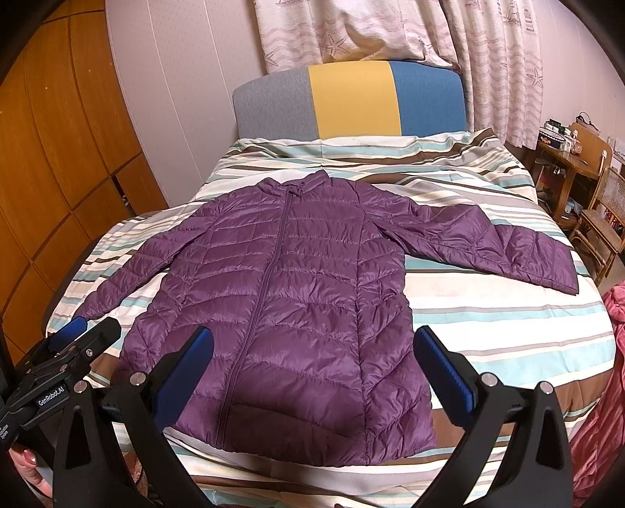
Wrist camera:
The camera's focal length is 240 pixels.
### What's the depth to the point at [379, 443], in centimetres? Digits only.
18.7

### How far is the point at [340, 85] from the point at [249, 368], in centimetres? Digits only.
111.9

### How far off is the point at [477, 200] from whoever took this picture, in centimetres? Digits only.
46.4

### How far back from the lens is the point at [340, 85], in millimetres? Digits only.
866

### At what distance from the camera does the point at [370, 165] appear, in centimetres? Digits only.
80.0

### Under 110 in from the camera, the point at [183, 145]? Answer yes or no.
yes

